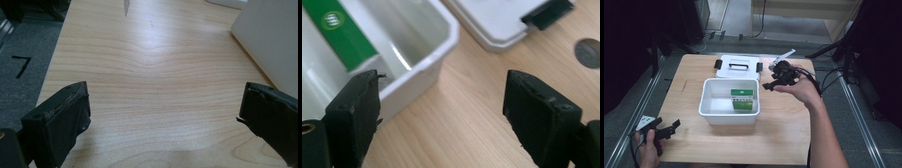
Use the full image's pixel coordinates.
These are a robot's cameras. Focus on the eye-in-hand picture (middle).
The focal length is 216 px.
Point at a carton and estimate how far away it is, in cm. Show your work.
Location: (335, 29)
Edge pixels: (330, 46), (358, 26)
Size in pixels = sqrt((358 - 330)^2 + (46 - 26)^2) = 34 px
Actual size ≈ 2.5 cm
Distance from the camera = focal length * actual size / size in pixels = 216 * 2.5 / 34 = 15.9 cm
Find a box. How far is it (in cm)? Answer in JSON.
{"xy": [433, 61], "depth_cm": 17.5}
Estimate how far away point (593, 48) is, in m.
0.309
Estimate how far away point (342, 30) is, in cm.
16.6
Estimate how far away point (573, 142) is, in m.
0.070
